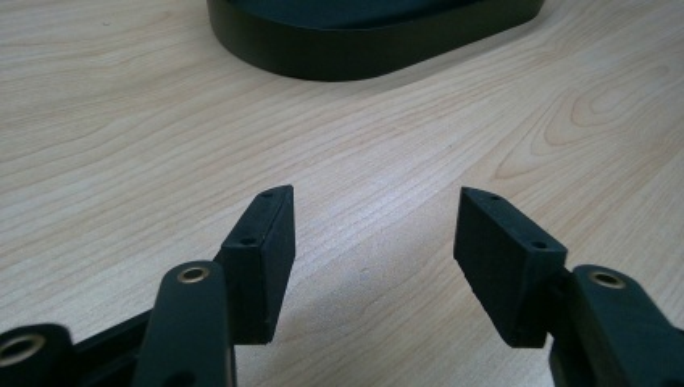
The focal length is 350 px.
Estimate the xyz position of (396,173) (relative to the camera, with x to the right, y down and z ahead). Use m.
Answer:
(0.025, -0.010, 0.165)

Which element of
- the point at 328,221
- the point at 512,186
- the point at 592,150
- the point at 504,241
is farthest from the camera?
the point at 592,150

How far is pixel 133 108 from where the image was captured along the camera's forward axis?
176 millimetres

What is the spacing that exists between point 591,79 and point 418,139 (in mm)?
146

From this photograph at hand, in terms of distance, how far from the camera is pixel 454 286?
0.133 meters

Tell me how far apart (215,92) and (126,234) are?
0.298 feet

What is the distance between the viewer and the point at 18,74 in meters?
0.184

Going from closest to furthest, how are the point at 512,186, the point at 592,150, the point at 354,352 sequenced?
the point at 354,352
the point at 512,186
the point at 592,150

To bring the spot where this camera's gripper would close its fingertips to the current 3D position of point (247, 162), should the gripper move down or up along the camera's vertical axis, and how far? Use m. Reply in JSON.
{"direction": "up", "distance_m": 0.022}

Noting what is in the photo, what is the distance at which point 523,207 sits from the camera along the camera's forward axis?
160 mm

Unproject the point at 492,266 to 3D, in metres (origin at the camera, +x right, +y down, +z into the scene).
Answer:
(0.035, 0.017, 0.082)

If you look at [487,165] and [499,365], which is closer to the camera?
[499,365]

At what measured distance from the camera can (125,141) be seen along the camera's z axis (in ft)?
0.532

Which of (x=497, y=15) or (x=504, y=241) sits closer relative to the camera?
(x=504, y=241)

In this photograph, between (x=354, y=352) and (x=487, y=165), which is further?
(x=487, y=165)

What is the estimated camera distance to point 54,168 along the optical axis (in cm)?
14.9

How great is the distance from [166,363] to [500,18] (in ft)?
0.945

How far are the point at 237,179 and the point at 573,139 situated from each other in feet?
0.590

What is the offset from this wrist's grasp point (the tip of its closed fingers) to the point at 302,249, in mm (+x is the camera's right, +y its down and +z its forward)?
(-25, 14, 24)

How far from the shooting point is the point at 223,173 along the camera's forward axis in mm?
156

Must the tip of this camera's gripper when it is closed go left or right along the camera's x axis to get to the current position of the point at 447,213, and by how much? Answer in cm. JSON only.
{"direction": "right", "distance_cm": 3.7}

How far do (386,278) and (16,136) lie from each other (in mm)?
176

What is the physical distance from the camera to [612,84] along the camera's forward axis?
23.2 centimetres

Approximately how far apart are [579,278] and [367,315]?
7.4 cm

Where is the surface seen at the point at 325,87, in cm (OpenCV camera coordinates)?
(-1.0, -6.1, 20.1)

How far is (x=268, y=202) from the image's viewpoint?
0.090 meters

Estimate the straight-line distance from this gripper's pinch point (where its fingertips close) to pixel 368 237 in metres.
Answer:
0.031
